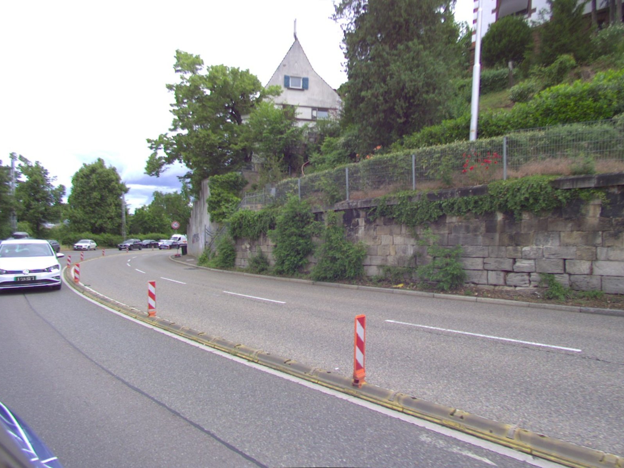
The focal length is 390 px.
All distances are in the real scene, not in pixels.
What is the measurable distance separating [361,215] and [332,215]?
945 mm

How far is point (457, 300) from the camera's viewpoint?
9.43 m

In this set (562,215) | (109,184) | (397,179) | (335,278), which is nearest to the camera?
(562,215)

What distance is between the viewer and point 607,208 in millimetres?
7677

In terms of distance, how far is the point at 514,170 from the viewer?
9.49 metres

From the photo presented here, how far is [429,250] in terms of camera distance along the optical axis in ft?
33.7

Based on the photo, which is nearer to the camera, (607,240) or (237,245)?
(607,240)

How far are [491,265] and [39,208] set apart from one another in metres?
54.8

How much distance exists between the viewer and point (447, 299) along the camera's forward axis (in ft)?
31.7

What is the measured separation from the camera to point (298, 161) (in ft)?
88.8

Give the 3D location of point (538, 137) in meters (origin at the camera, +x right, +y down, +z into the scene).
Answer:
(5.47, -2.28, 9.20)

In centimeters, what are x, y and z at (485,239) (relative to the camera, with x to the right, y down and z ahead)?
(428, 13, 942)

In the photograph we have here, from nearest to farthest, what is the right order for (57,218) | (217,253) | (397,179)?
1. (397,179)
2. (217,253)
3. (57,218)

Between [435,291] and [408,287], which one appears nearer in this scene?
[435,291]

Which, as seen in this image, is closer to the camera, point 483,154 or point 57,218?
point 483,154

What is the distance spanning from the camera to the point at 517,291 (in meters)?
8.93

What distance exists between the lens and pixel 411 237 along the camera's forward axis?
36.0 feet

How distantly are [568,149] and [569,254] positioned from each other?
2.48 meters

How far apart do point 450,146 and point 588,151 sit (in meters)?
3.23

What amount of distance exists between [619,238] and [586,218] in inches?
26.9

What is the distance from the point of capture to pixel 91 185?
63875 millimetres

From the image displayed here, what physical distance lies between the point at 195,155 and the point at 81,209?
140ft

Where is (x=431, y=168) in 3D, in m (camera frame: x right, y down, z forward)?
(3.46, -1.82, 11.08)
